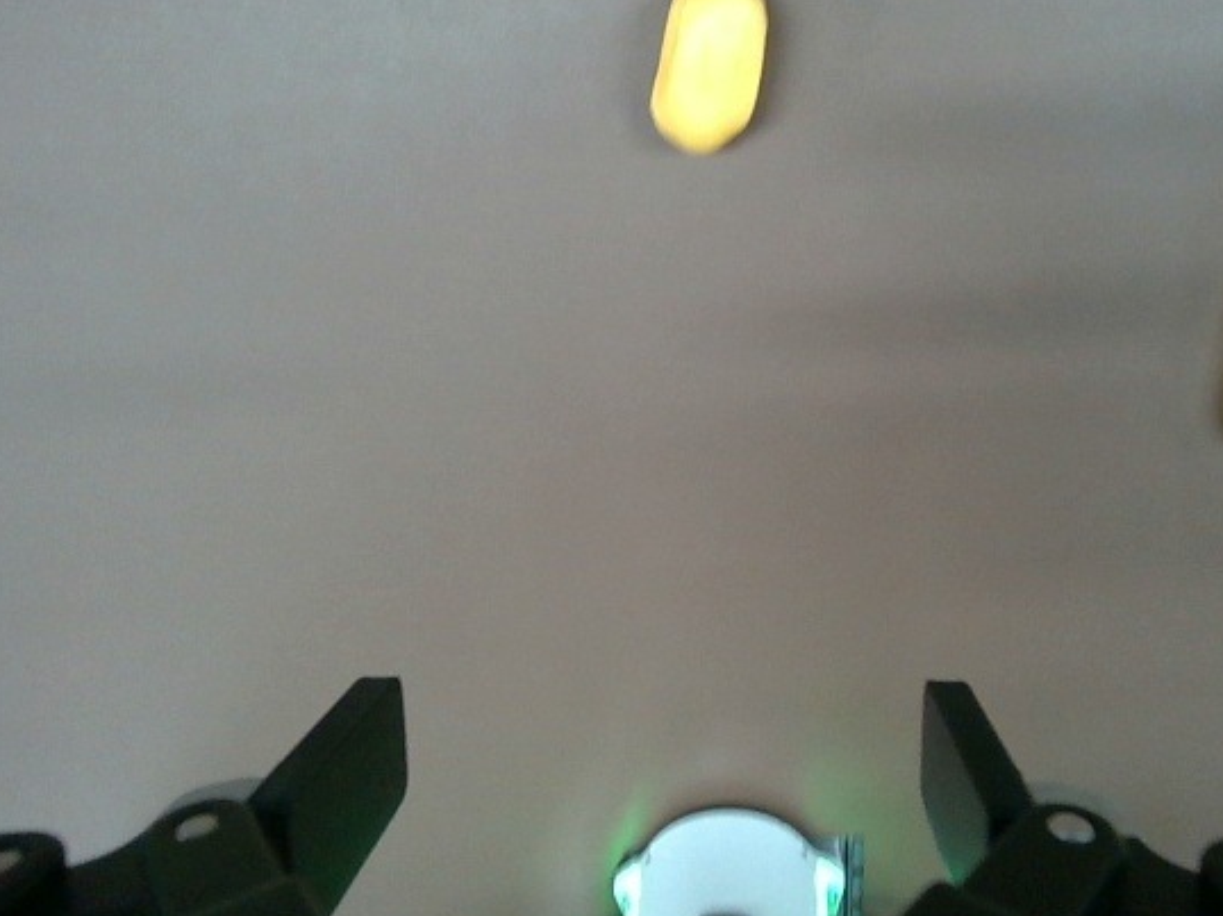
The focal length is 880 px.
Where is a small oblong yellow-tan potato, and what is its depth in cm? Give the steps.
Position in the image: (710, 64)
Endpoints: (663, 48), (761, 69)
Size in the image = √((761 - 663)² + (69 - 48)²) = 100 px
Actual size ≈ 5.2 cm
Distance from the camera = focal length × actual size / size in the image = 880 × 5.2 / 100 = 45.8 cm
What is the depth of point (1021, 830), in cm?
10.7
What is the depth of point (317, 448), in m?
0.59
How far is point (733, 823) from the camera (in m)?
0.69
